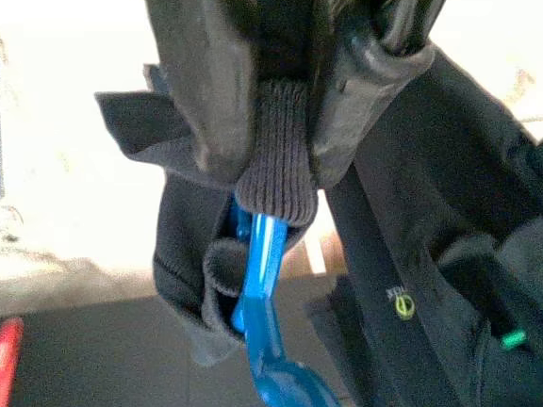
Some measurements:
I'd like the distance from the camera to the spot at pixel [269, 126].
I'd say 7.5 cm.

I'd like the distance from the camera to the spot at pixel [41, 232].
I'd say 97.4 cm.

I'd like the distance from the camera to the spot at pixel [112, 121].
I'd say 10.9 cm.

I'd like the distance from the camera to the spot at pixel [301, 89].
I'd say 7.6 cm.

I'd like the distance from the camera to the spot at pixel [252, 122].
I'd say 6.6 cm.

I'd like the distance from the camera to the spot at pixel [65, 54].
I'd say 69.5 cm.

